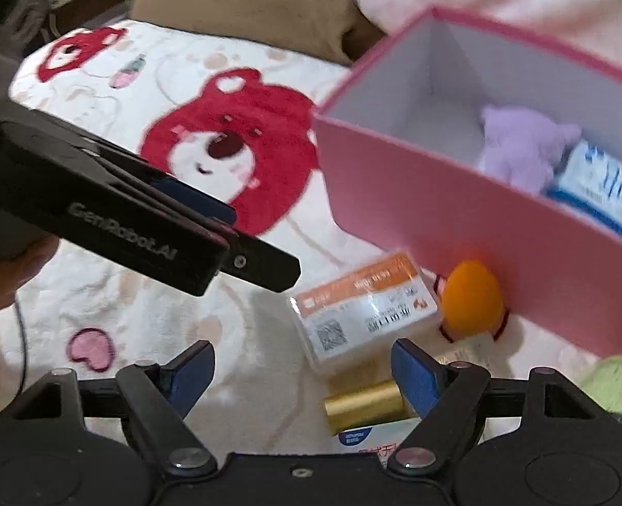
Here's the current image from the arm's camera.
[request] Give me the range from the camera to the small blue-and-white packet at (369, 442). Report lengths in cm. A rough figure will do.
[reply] I'd estimate 19 centimetres.
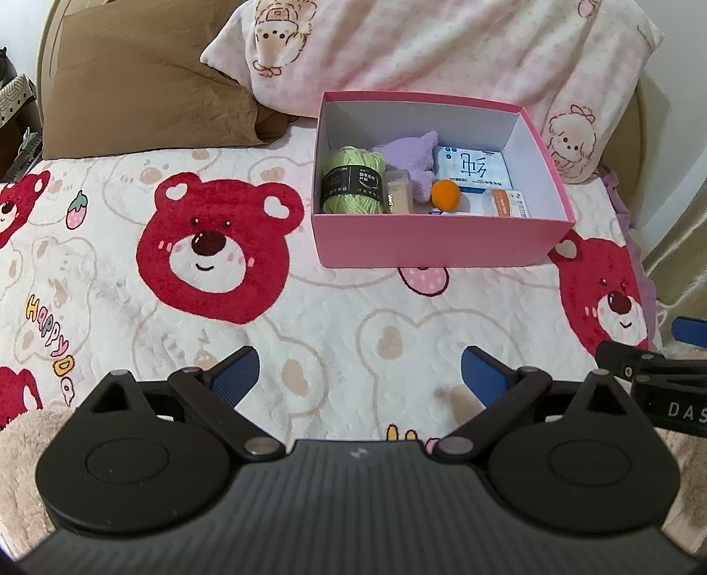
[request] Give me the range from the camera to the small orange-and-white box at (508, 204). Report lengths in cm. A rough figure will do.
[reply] I'd estimate 40 centimetres.
